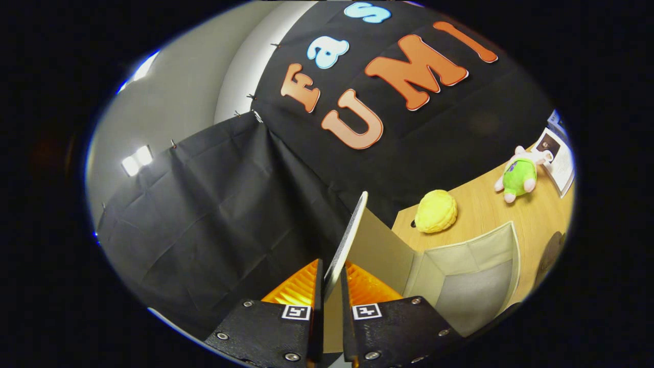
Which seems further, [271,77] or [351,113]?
[271,77]

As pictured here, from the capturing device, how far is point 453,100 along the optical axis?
413 millimetres

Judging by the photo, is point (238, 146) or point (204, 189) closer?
point (204, 189)

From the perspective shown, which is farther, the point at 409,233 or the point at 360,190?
the point at 360,190

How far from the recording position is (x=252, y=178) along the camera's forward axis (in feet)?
3.028

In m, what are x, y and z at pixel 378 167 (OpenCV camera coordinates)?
(0.243, -0.138, 0.837)

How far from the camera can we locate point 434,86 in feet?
1.374

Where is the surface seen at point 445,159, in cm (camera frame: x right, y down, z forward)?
(49.3, -15.3, 59.0)

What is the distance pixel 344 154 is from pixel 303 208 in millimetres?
445

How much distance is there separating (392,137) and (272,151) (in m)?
0.790

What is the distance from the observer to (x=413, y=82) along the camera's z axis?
458mm

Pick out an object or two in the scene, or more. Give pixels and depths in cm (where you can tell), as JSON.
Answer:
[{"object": "yellow round plush", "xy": [436, 211], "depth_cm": 44.7}, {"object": "paper sheet", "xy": [559, 158]}, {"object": "storage box", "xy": [475, 271]}, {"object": "wooden table", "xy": [536, 220]}]

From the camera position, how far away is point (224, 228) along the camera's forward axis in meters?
0.712

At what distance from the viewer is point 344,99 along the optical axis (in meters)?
0.693

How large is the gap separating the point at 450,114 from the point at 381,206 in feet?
2.316

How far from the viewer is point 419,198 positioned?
2.591 feet

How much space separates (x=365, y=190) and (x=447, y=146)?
56.1cm

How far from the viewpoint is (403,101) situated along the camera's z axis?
1.786ft
